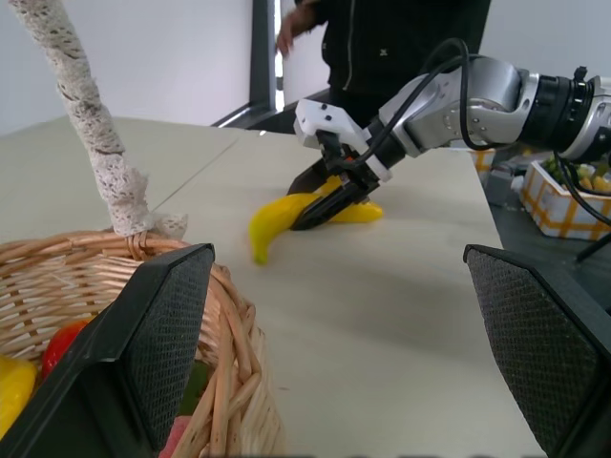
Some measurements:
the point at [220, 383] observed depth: 11.9 centimeters
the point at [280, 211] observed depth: 38.5 centimeters
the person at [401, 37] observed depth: 88.0 centimeters
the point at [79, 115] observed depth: 16.4 centimeters
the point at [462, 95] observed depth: 30.0 centimeters
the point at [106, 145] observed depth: 17.5 centimeters
